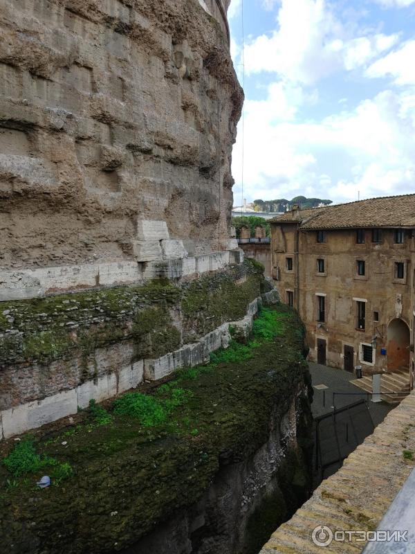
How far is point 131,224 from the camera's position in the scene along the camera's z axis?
902 centimetres

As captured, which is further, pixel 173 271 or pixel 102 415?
pixel 173 271

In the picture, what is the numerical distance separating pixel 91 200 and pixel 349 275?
18498 mm

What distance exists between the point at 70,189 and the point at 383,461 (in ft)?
21.1

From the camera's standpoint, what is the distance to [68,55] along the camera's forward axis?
751 cm

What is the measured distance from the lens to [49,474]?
541 cm

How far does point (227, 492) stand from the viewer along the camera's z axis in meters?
7.53

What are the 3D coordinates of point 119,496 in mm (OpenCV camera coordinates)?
(-1165, 2892, 5508)

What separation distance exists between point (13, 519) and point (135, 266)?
5210mm

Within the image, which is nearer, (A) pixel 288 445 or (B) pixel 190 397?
(B) pixel 190 397

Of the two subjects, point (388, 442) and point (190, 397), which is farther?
point (190, 397)

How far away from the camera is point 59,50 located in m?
7.36

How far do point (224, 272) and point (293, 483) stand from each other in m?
6.06

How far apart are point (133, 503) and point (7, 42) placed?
7187 millimetres

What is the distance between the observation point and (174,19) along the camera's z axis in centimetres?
962

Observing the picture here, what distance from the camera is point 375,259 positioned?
22109mm

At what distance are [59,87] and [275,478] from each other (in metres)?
9.24

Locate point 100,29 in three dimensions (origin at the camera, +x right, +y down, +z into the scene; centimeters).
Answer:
(-208, -481, 812)

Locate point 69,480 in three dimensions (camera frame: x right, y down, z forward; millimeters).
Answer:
(-1780, 2628, 5379)

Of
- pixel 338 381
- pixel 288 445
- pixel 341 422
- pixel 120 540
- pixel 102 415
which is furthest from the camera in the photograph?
pixel 338 381

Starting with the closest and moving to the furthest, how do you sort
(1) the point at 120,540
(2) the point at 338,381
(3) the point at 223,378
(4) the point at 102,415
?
1. (1) the point at 120,540
2. (4) the point at 102,415
3. (3) the point at 223,378
4. (2) the point at 338,381

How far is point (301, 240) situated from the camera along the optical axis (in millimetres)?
26203

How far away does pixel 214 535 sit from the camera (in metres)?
7.32
